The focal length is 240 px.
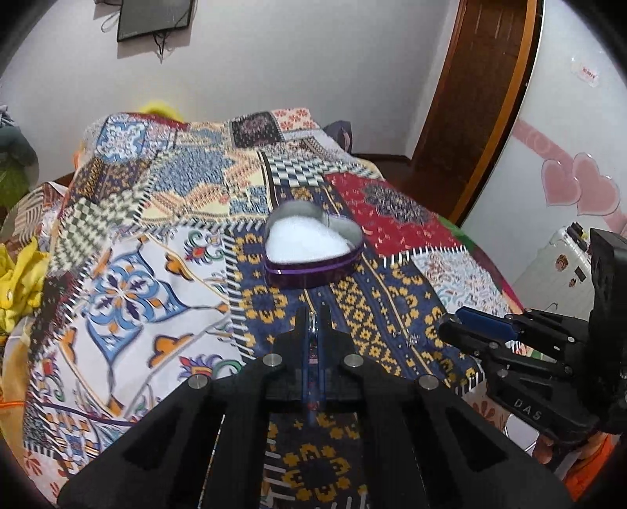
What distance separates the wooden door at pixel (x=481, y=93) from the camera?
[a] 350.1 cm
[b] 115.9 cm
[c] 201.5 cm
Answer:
b
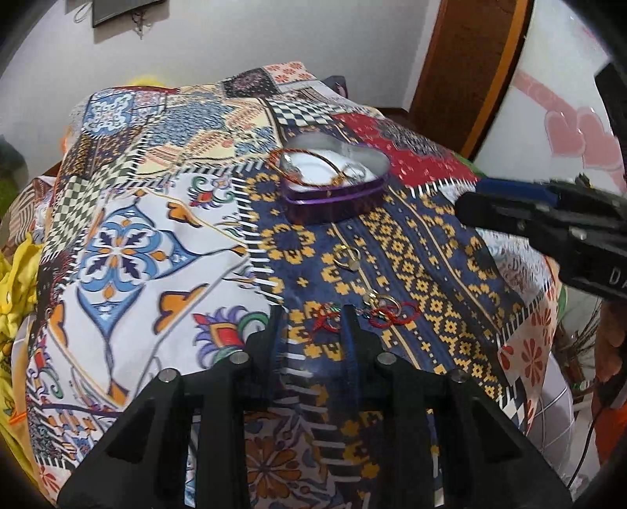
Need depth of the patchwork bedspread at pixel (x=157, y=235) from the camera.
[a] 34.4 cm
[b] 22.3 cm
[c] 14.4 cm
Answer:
c
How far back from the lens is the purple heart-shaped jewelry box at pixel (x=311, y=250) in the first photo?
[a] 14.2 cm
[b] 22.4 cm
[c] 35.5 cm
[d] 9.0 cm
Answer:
b
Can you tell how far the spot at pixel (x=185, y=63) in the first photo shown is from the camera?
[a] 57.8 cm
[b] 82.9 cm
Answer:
b
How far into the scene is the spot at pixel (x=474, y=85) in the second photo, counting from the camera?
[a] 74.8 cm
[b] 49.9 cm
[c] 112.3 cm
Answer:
c
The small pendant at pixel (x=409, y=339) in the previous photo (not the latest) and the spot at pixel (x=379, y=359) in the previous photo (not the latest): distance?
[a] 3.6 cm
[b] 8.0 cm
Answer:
a
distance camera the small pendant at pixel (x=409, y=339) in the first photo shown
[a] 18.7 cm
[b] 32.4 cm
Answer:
a
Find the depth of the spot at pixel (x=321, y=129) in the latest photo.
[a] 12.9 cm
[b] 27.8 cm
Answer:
b
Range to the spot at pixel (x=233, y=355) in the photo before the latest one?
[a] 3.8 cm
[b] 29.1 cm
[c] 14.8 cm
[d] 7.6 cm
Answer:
c
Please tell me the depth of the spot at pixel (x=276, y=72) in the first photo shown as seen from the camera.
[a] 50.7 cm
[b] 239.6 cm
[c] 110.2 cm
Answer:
c
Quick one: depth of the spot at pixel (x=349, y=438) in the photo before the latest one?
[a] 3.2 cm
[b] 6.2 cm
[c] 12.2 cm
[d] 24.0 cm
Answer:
c
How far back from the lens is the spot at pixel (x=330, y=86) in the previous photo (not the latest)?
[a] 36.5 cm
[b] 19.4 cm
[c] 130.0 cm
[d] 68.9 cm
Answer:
c
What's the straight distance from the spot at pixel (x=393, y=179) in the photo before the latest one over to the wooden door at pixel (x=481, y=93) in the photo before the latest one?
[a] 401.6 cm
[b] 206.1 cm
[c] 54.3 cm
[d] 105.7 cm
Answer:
d
